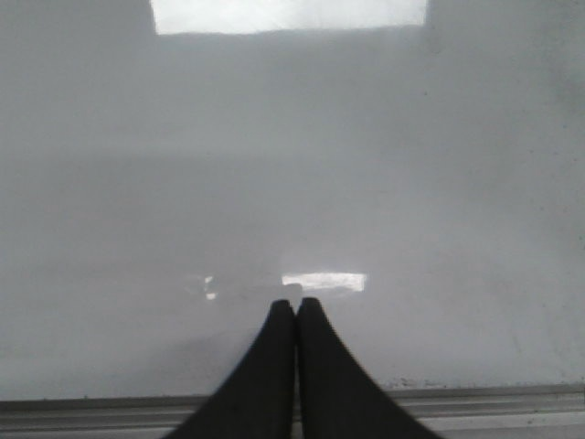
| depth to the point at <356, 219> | 16.1 cm. |
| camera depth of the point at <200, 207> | 15.5 cm. |
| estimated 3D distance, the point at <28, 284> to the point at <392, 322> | 12.2 cm. |
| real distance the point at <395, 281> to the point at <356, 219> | 2.6 cm. |
